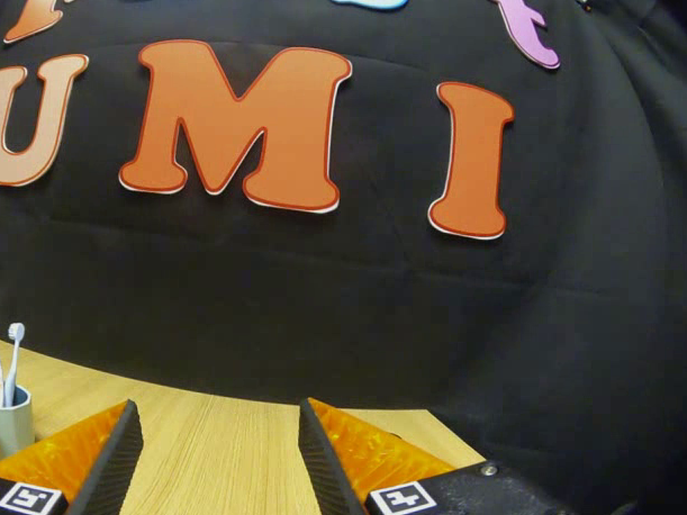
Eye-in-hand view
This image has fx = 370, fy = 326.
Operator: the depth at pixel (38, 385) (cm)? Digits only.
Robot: 38.9
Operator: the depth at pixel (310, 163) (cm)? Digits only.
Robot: 51.0
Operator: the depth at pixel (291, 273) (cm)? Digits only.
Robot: 53.9
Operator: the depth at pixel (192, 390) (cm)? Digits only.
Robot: 55.3
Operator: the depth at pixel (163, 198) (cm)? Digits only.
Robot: 48.2
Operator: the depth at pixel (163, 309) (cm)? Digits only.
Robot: 51.5
